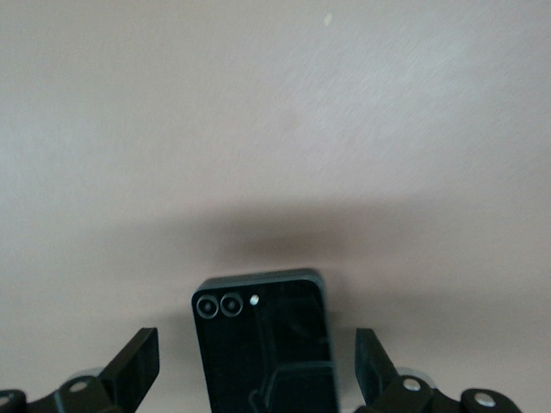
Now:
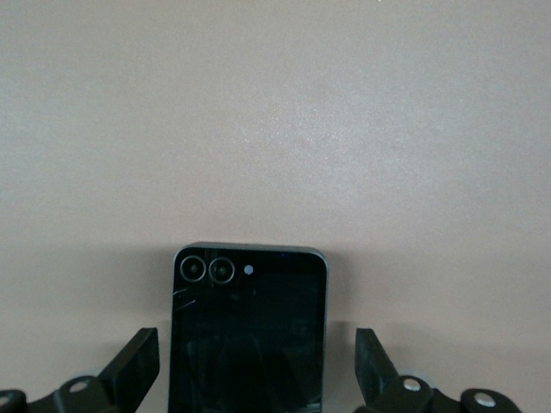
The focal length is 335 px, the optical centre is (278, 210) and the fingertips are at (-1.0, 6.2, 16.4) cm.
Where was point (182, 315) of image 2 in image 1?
[206, 345]
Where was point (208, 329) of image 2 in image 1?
[230, 353]
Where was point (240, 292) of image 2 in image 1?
[250, 320]
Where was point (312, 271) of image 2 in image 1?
[309, 293]
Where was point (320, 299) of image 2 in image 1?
[320, 316]
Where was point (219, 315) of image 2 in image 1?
[237, 341]
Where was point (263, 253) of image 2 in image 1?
[263, 285]
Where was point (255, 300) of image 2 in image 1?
[263, 325]
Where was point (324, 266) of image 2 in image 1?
[318, 289]
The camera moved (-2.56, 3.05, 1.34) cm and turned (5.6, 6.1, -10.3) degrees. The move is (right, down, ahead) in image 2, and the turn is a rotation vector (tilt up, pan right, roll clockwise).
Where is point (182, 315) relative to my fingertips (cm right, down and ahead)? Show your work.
Match in image 1: (206, 345)
Lens distortion: small
Corrected for the turn = (206, 345) rotated by (-5.6, -6.1, 10.3) degrees = (135, 370)
Shift in y = 370 - 315 = 55 px
Pixels from centre = 370 - 210 = 160 px
Depth = (focal length · move down - pixels from centre · move ahead) / shift = (335 · 3.05 - 160 · 1.34) / 55 = (1021.75 - 214.4) / 55 = 807.35 / 55 = 14.7 cm
Right of the camera = (x - centre x) · depth / focal length = (182 - 278) · 14.7 / 335 = -4.2 cm
Down from the camera = (y - centre y) · depth / focal length = (315 - 210) · 14.7 / 335 = 4.6 cm
From the fingertips = (right, down, depth) - fingertips = (-4.2, 4.6, 14.7) - (-1.0, 6.2, 16.4) = (-3.2, -1.6, -1.7) cm
Between the fingers? maybe
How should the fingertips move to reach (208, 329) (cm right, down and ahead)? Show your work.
Match in image 1: (230, 353)
Lens distortion: small
Corrected for the turn = (230, 353) rotated by (-5.6, -6.1, 10.3) degrees = (160, 382)
Shift in y = 382 - 329 = 53 px
Pixels from centre = 382 - 210 = 172 px
Depth = (focal length · move down - pixels from centre · move ahead) / shift = (335 · 3.05 - 172 · 1.34) / 53 = (1021.75 - 230.48) / 53 = 791.27 / 53 = 14.9 cm
Right of the camera = (x - centre x) · depth / focal length = (208 - 278) · 14.9 / 335 = -3.1 cm
Down from the camera = (y - centre y) · depth / focal length = (329 - 210) · 14.9 / 335 = 5.3 cm
From the fingertips = (right, down, depth) - fingertips = (-3.1, 5.3, 14.9) - (-1.0, 6.2, 16.4) = (-2.1, -0.9, -1.5) cm
Between the fingers? maybe
